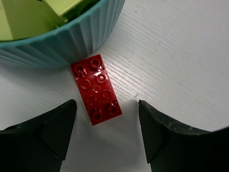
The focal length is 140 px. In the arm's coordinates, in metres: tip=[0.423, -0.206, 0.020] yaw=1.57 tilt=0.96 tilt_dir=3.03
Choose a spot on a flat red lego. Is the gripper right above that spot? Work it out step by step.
Flat red lego: pixel (96, 89)
Spot straight below the gripper: (106, 103)
Error right in the picture ≈ -0.011 m
Error up in the picture ≈ 0.015 m
Picture right, in the arm's axes = (cos(yaw), sin(yaw)) = (cos(1.57), sin(1.57)) = (0.001, 1.000)
Picture up, in the arm's axes = (-sin(yaw), cos(yaw)) = (-1.000, 0.001)
Move = error right × picture right + error up × picture up = -0.011 × (0.001, 1.000) + 0.015 × (-1.000, 0.001) = (-0.015, -0.011) m
Goal = tip + move = (0.423, -0.206) + (-0.015, -0.011) = (0.408, -0.217) m
Length of the move = √((-0.015)² + (-0.011)²) = 0.019 m
Lined up (within 0.02 m)? 0.019 < 0.02, so yes
